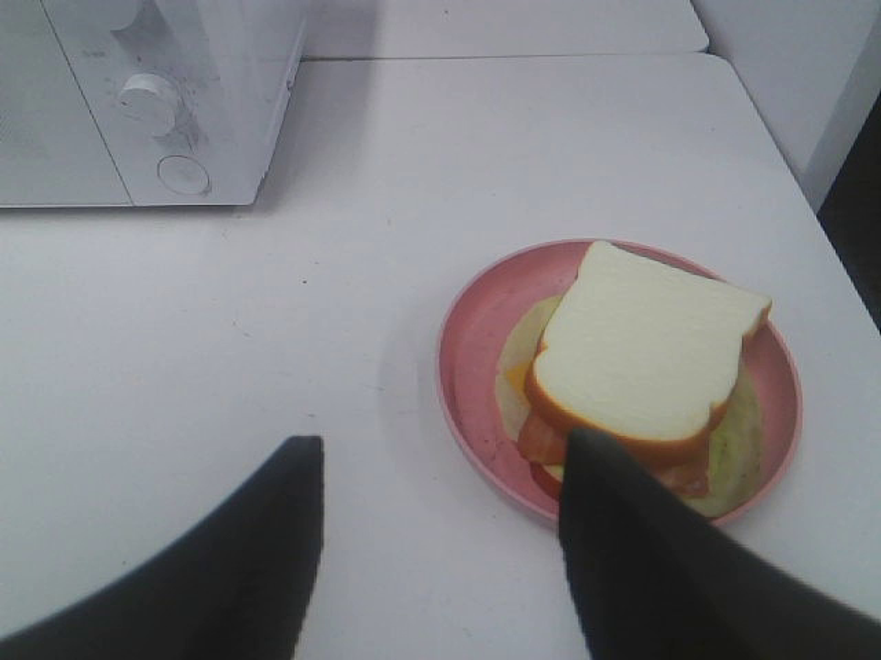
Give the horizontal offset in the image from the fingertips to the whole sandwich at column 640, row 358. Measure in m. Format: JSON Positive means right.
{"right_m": 0.113}

